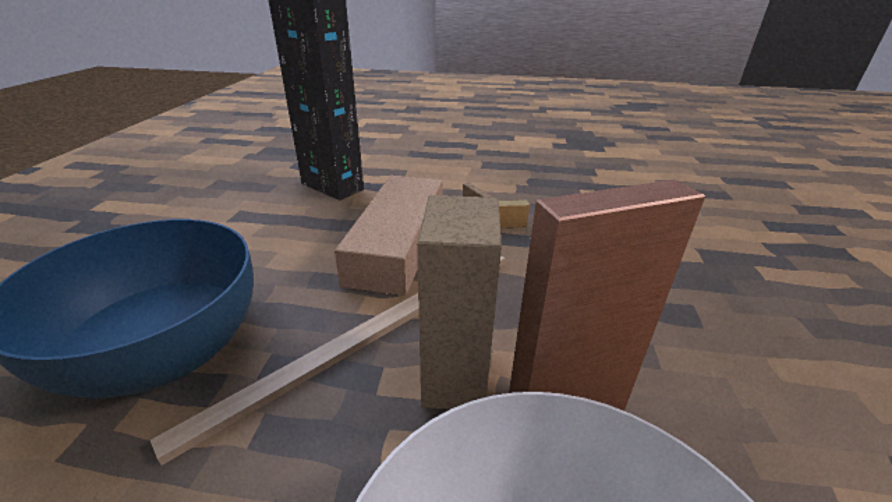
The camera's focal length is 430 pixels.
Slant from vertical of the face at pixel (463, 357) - 0 degrees
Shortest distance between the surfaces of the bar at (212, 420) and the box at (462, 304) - 2.8 centimeters
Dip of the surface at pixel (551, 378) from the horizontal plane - 90 degrees
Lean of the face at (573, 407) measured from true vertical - 7 degrees
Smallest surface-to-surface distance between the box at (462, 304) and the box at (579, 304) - 1.1 centimeters
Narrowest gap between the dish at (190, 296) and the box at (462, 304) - 10.8 centimeters
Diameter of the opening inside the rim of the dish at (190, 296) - 12.5 centimeters
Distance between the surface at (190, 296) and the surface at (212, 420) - 11.5 centimeters
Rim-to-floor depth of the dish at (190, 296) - 4.4 centimeters
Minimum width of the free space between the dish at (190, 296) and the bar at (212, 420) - 2.6 centimeters
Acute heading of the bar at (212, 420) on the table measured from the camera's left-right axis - 43 degrees
